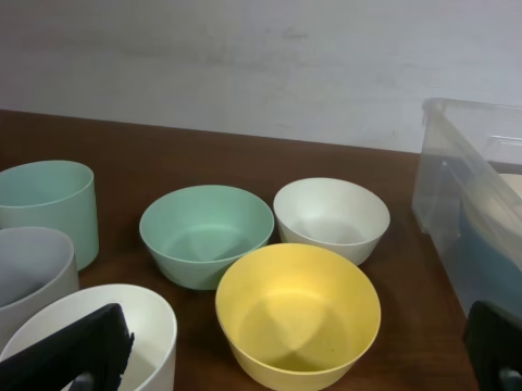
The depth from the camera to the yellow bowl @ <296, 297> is 30.7 cm.
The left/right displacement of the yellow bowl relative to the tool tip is 0.4 cm to the left.
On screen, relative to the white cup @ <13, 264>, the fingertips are lower.
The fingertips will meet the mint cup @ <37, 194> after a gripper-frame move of 23.5 cm to the left, 6.4 cm down and 20.9 cm forward.
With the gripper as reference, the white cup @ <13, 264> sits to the left.
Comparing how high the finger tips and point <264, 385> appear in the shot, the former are higher.
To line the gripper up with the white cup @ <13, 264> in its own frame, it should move 19.6 cm to the left and 7.5 cm down.
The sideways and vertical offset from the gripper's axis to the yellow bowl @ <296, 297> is 0.4 cm to the left and 14.2 cm down.
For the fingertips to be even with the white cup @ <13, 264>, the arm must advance 12.2 cm.
